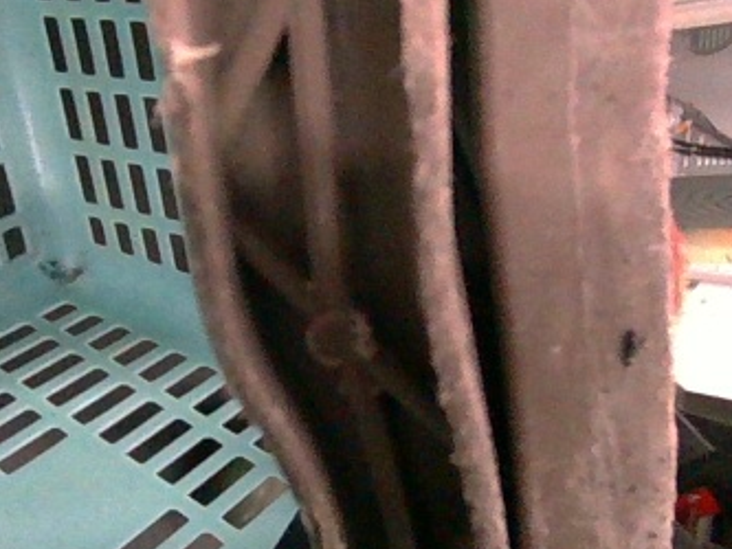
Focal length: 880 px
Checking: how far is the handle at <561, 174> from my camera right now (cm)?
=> 7.0
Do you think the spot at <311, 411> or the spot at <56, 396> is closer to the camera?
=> spot at <311, 411>
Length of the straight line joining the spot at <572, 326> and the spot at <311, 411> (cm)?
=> 2.3
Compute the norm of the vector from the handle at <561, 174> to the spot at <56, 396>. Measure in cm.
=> 28.6
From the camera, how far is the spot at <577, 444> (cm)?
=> 7.1
